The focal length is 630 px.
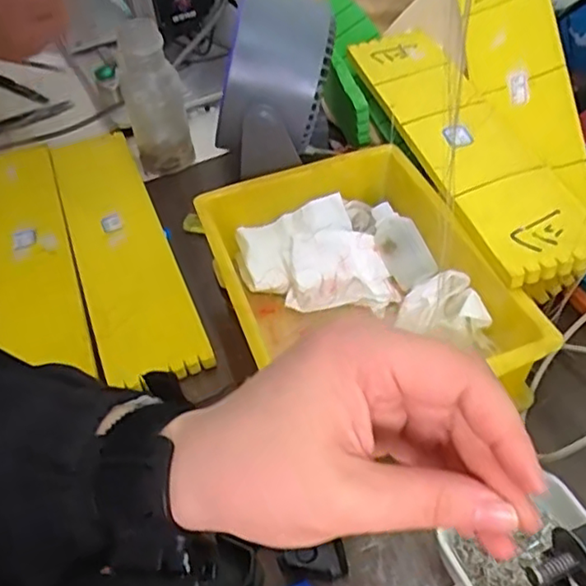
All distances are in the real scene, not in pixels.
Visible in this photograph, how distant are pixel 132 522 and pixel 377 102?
1.579ft

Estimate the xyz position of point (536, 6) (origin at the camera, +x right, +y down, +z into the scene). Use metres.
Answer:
(0.222, -0.262, 0.571)

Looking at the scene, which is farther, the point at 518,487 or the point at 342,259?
the point at 342,259

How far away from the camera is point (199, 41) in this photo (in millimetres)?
752

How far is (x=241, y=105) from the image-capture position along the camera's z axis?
1.708 feet

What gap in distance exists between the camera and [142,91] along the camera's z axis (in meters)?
0.615

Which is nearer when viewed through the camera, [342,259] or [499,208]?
[499,208]

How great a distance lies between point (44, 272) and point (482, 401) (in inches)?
19.33

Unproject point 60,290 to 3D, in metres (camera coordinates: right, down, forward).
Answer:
(-0.223, -0.002, 0.600)

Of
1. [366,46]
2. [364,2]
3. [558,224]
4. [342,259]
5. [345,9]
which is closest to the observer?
[558,224]

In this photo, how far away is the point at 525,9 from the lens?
0.578 metres

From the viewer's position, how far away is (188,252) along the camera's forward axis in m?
0.606

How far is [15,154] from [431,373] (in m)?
0.624

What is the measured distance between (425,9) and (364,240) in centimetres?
35.0

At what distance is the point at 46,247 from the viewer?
585mm

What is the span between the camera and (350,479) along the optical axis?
8.23 inches

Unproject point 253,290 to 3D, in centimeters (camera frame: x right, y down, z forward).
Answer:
(-3.2, -0.2, 50.5)

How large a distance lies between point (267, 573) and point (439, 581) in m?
0.099

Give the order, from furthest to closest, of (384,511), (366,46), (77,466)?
(366,46) → (77,466) → (384,511)

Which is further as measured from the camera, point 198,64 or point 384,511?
point 198,64

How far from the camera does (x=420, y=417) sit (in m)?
0.237

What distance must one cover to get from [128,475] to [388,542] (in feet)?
0.657

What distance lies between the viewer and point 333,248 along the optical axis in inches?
19.88
